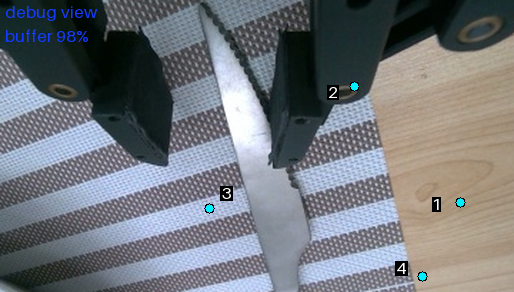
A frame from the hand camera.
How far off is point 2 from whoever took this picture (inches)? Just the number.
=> 2.7
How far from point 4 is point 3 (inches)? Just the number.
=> 3.8
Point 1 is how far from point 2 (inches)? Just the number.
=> 3.4
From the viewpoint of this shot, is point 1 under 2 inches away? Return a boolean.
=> false
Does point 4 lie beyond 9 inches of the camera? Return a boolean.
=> false
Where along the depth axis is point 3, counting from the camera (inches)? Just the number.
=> 5.1
